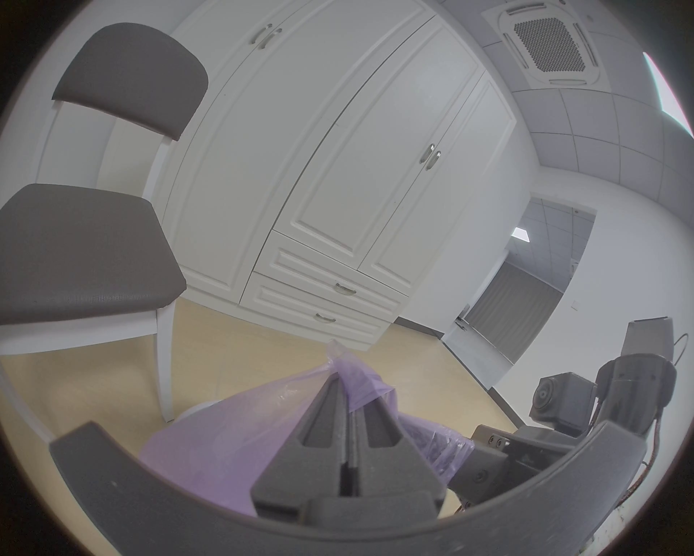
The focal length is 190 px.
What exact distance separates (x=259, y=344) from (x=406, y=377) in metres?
0.938

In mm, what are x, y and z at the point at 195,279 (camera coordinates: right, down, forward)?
(-607, 1, 630)

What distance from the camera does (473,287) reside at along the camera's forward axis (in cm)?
208.8

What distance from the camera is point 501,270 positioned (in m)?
5.269

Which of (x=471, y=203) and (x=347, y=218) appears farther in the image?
(x=471, y=203)

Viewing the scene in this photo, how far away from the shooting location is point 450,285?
1927 millimetres

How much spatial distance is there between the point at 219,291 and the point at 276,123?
0.666 metres

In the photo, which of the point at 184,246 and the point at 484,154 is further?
the point at 484,154

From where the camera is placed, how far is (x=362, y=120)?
1.804ft

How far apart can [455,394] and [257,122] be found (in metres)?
1.992

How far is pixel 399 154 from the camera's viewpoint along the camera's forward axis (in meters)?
0.647

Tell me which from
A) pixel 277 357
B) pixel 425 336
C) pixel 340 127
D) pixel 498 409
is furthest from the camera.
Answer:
pixel 425 336

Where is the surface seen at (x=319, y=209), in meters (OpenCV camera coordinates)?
(-0.099, -0.259, 0.666)

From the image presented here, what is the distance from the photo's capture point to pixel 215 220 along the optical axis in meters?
0.565

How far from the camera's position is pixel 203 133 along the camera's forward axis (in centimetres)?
41.6

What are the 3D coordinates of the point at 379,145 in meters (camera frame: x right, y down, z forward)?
(0.124, -0.504, 0.609)

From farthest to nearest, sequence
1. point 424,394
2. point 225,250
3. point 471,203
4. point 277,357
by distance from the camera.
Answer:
point 424,394 → point 471,203 → point 277,357 → point 225,250

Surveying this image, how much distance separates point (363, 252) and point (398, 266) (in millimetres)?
212

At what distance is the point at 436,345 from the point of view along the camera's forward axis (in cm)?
203.7

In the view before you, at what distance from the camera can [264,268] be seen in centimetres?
70.1

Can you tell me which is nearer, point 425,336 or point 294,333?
point 294,333

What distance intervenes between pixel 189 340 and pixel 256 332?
0.949ft

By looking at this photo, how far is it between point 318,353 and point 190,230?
2.548 ft
